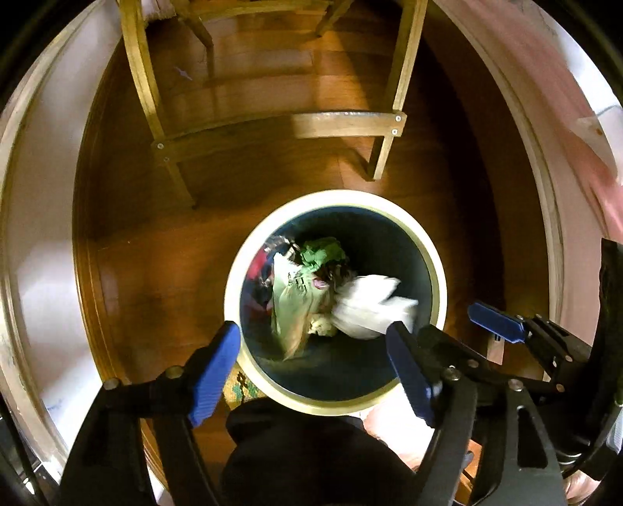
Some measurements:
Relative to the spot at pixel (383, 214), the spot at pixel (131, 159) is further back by 16.1 cm.
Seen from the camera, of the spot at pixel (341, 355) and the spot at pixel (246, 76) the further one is the spot at pixel (246, 76).
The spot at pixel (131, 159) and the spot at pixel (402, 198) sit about 63.7 cm from each other.
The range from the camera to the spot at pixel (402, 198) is 50.0 cm.
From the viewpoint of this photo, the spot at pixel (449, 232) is 52.2 cm away.
